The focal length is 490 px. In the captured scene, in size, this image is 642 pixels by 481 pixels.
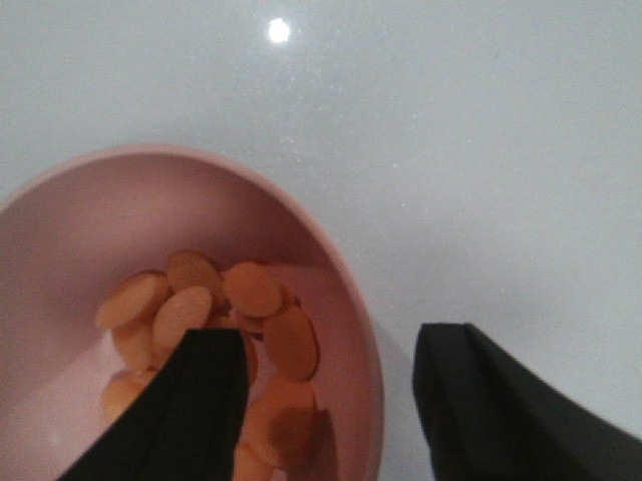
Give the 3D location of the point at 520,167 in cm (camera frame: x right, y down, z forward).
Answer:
(7.3, -2.2, 17.9)

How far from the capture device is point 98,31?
0.712ft

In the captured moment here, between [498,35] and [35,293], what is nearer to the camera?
[35,293]

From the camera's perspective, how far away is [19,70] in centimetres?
22.1

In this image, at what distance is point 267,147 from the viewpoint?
19.5 centimetres

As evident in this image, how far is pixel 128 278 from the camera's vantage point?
0.599 ft

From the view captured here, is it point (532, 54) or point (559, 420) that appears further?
point (532, 54)

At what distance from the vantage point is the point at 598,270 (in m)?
0.170

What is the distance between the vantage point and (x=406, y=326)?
0.582 ft

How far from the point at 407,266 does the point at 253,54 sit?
0.347 feet

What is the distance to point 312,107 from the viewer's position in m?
0.195

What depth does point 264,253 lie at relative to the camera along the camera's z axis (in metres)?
0.170

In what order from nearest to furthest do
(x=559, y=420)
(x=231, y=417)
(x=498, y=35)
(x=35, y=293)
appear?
1. (x=559, y=420)
2. (x=231, y=417)
3. (x=35, y=293)
4. (x=498, y=35)

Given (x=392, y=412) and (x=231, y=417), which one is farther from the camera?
(x=392, y=412)

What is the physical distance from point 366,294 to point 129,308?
86 mm

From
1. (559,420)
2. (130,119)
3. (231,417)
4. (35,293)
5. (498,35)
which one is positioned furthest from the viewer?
(130,119)

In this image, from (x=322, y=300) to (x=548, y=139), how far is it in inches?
3.95

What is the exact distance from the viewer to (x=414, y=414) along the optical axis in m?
0.173

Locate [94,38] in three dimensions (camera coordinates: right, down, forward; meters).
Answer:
(-0.097, -0.083, 0.217)

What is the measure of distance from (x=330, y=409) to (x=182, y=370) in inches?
2.72

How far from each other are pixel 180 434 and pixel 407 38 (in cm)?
16.6

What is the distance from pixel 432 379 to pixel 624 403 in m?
0.104

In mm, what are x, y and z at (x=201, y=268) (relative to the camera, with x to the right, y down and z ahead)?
(-42, 14, 179)
